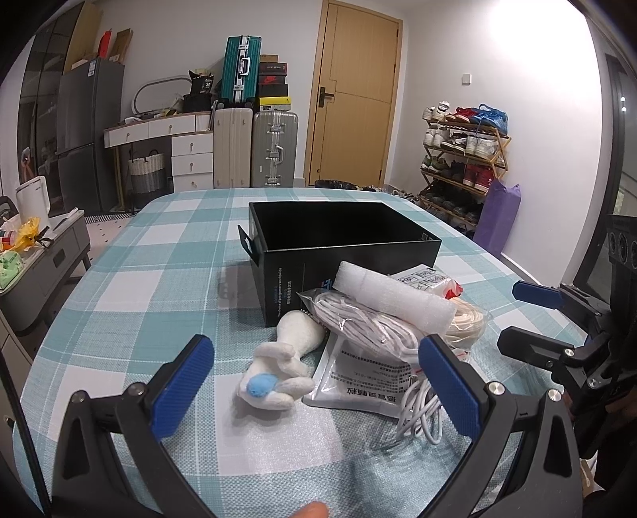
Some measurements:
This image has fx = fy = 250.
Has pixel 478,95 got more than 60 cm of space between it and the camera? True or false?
True

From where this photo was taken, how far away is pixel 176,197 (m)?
0.501 m

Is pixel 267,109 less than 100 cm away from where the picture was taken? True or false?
False

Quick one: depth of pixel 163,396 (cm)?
6.2 cm

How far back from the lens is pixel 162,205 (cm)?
45.5 cm

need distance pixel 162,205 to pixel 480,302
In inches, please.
24.3 in

